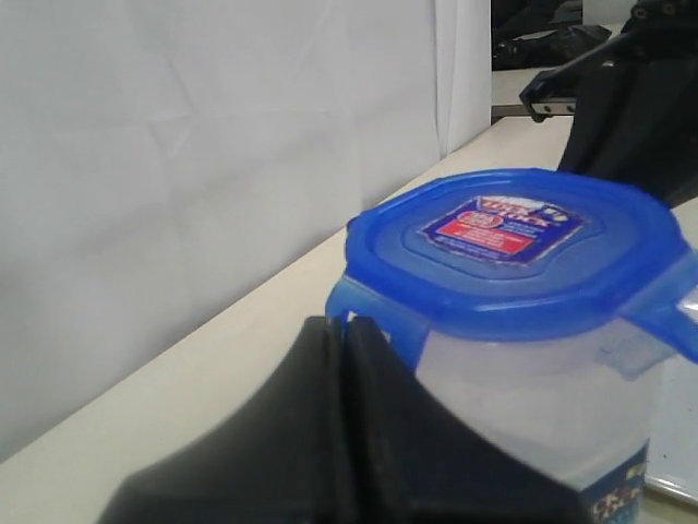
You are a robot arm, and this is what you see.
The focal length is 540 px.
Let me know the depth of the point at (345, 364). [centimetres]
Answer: 9.8 centimetres
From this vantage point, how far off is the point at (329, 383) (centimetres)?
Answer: 8.6 centimetres
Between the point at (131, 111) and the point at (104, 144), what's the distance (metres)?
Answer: 0.033 metres
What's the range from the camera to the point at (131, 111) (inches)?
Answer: 15.6 inches
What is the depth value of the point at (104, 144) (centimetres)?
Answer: 38.3 centimetres
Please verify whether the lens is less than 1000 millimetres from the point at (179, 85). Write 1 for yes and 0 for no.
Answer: 1
